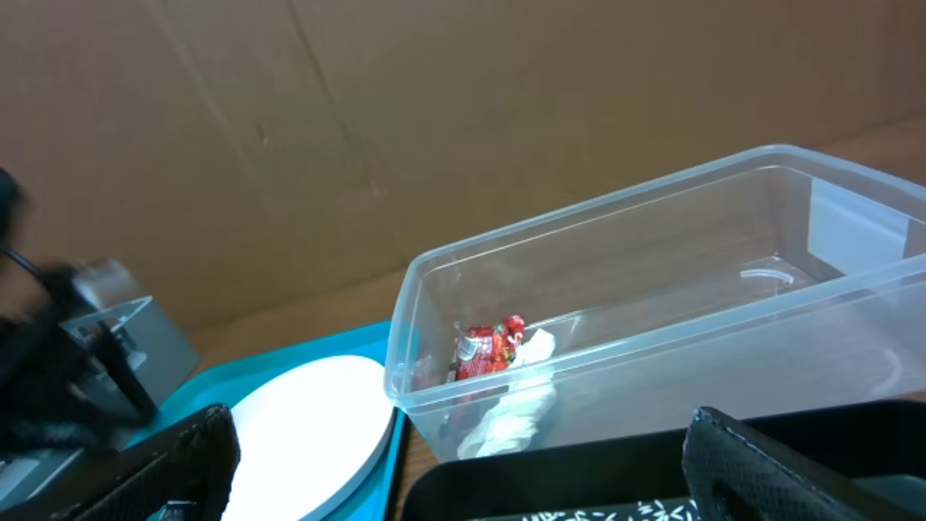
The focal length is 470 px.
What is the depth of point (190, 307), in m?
0.701
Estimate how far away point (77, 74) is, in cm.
55.8
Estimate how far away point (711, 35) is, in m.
0.520
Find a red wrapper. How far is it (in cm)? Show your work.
Pixel: (486, 345)
Opposite edges: (456, 355), (521, 339)
Apparent size = √((521 − 456)² + (355 − 339)²) = 67 px
Actual size ≈ 5.6 cm
Distance = focal length × actual size / apparent size = 470 × 5.6 / 67 = 39.3 cm
